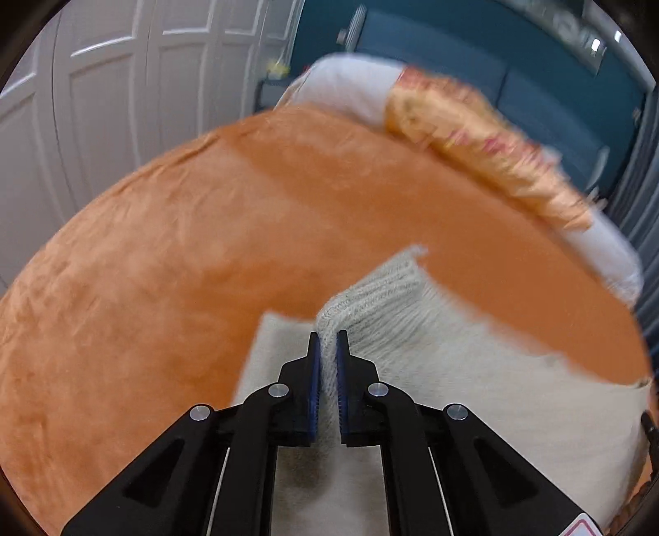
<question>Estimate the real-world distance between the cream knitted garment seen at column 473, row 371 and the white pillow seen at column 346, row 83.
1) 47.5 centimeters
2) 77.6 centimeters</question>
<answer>2</answer>
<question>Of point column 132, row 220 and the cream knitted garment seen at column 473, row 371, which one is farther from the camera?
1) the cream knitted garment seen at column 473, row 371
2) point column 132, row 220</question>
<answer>2</answer>
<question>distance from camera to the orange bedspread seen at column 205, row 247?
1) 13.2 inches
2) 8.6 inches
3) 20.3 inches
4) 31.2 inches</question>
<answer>2</answer>
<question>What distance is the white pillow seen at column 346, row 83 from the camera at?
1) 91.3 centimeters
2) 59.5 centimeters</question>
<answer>2</answer>
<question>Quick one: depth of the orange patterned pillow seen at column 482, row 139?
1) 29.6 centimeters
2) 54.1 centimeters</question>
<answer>2</answer>
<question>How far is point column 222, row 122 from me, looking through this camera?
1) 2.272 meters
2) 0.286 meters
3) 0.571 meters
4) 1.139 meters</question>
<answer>4</answer>
